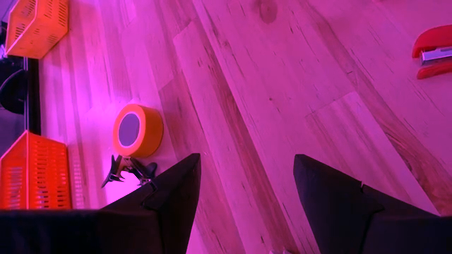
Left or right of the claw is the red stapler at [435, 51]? right
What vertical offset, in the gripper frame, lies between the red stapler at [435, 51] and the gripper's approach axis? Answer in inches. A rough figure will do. up by 2 in
